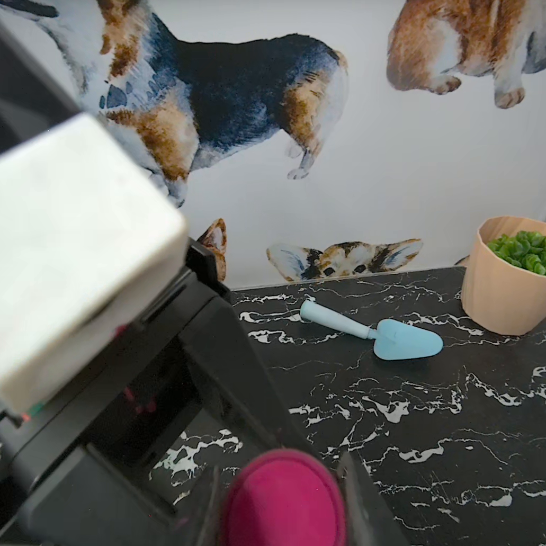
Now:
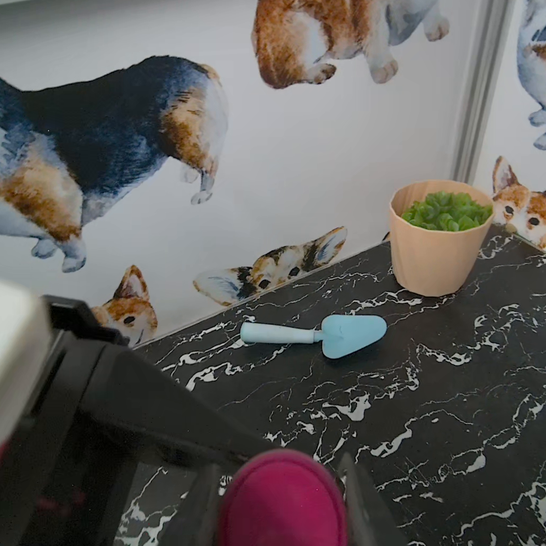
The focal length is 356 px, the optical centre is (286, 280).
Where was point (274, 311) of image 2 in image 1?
[334, 298]
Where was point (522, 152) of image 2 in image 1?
out of view
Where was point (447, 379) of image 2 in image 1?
[491, 414]
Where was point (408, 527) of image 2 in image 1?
[420, 531]
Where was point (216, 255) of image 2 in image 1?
[294, 231]
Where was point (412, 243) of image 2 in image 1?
[490, 274]
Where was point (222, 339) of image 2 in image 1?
[281, 309]
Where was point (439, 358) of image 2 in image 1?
[488, 392]
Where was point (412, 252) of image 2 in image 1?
[487, 283]
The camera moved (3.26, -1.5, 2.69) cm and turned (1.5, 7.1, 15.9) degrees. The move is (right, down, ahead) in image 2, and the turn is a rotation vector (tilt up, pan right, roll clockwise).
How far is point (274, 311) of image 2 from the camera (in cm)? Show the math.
In image 1: (334, 298)
Lens distortion: small
Without the rotation = (334, 298) rotated by (-1.5, -7.1, -15.9) degrees = (295, 299)
Shift in x = 295 - 274 = 21 px
Pixels from centre = 295 - 286 = 9 px
Depth = (focal length × move right - pixels from centre × move ahead) / shift = (356 × 3.26 - 9 × 2.69) / 21 = (1160.56 - 24.21) / 21 = 1136.35 / 21 = 54.1 cm
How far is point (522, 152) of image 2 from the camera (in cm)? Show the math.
In image 1: out of view, so can't triangulate
Depth by eye ≈ 58.1 cm
